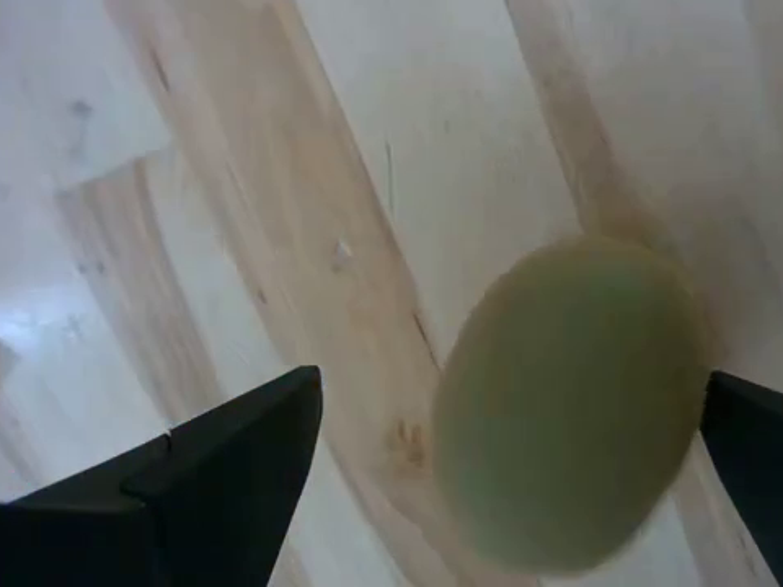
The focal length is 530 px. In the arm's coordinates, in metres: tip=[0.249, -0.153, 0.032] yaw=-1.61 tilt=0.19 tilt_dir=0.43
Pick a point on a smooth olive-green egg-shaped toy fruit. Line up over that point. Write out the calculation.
Smooth olive-green egg-shaped toy fruit: pixel (570, 400)
Going straight down, the gripper lands at: (512, 390)
Offset right in the picture: about 0.011 m
Offset up in the picture: about 0.002 m
Picture right, in the arm's axes = (cos(yaw), sin(yaw)) = (cos(-1.61), sin(-1.61)) = (-0.039, -0.999)
Picture up, in the arm's axes = (-sin(yaw), cos(yaw)) = (0.999, -0.039)
Move = offset right * picture right + offset up * picture up = 0.011 * (-0.039, -0.999) + 0.002 * (0.999, -0.039) = (0.002, -0.011) m
Target = tip + move = (0.249, -0.153) + (0.002, -0.011) = (0.251, -0.164) m
Distance to move = sqrt(0.002^2 + (-0.011)^2) = 0.011 m
Already lined up (within 0.02 m)? 0.011 < 0.02, so yes
